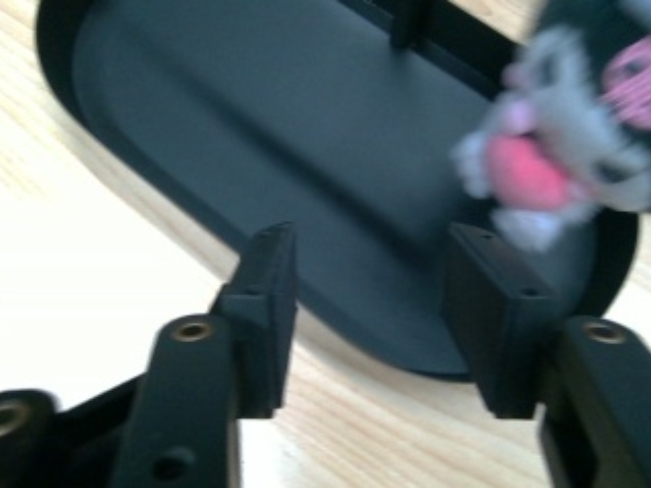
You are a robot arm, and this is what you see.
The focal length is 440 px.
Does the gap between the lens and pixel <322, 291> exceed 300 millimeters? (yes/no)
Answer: no
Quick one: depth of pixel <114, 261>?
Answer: 209 millimeters
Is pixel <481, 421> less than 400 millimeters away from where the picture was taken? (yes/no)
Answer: yes
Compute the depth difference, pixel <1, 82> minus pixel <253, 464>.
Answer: 44 millimeters
